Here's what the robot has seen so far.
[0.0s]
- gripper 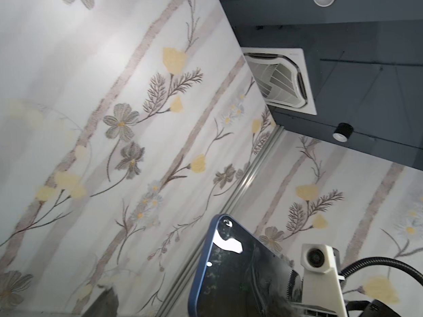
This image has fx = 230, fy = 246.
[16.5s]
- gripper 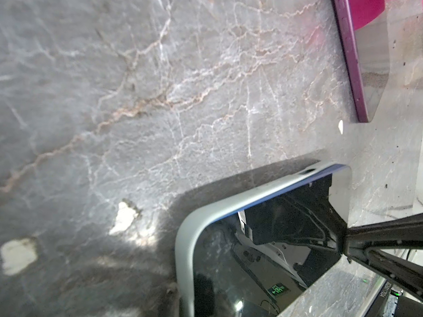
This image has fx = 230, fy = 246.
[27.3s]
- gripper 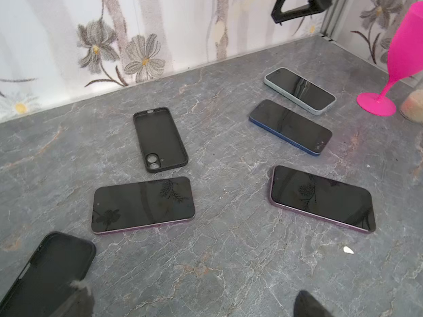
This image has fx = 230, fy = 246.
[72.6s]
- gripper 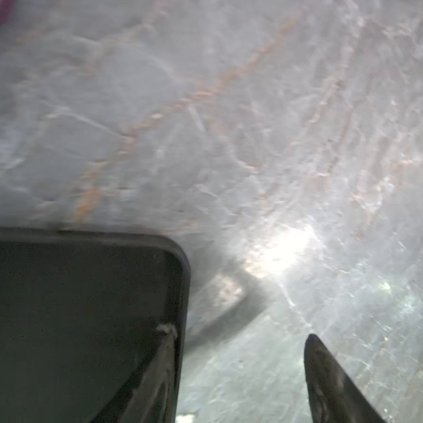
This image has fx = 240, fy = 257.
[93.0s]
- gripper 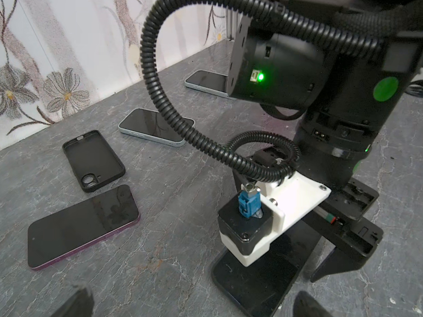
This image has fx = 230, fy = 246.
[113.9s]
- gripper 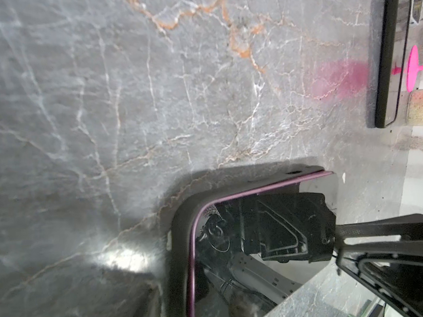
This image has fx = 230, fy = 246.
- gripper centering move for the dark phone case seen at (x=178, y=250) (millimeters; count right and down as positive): -5, -15
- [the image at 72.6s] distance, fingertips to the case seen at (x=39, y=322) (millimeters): 70
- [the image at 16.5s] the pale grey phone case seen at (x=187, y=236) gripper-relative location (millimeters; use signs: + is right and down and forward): -1, -27, 6
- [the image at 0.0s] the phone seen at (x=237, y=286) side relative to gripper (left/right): right
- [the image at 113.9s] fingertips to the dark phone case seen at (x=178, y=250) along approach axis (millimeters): 12
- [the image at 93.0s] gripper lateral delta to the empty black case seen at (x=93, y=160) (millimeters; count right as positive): -175
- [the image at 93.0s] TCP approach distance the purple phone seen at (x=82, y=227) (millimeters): 188
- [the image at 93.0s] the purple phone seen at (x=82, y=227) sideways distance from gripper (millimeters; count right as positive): -148
